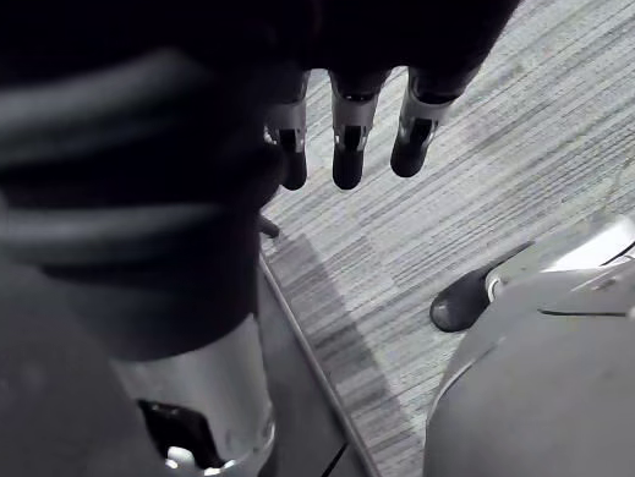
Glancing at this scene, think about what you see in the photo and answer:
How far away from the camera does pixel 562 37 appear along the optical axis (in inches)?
23.94

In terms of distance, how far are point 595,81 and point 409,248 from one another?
14.61 inches

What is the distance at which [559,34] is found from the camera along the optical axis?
610mm

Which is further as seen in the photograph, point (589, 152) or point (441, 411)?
point (589, 152)

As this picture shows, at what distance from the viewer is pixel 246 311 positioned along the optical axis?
0.066 meters

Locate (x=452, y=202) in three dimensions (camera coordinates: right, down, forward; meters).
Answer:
(0.221, -0.059, 0.616)

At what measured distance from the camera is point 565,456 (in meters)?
0.093

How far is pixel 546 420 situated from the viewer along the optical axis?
105mm

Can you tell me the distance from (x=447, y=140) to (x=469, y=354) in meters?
0.540

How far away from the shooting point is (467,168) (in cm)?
61.9

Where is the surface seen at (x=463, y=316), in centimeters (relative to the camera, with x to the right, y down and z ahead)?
(21.8, 11.7, 54.8)

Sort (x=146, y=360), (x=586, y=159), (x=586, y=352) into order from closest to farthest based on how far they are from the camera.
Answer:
(x=146, y=360) < (x=586, y=352) < (x=586, y=159)

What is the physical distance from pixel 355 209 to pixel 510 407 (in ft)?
1.863

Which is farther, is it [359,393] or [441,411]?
[359,393]

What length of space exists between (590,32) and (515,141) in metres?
0.197

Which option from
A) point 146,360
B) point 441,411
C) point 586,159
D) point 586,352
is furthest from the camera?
point 586,159

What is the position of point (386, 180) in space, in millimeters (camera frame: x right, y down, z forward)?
(121, -102, 665)

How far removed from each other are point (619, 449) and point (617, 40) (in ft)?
2.341

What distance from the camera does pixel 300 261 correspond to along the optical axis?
695 millimetres

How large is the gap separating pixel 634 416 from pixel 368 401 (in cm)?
55.1

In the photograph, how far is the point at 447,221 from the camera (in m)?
0.613

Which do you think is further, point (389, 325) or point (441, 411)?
point (389, 325)

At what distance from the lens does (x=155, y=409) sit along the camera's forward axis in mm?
62
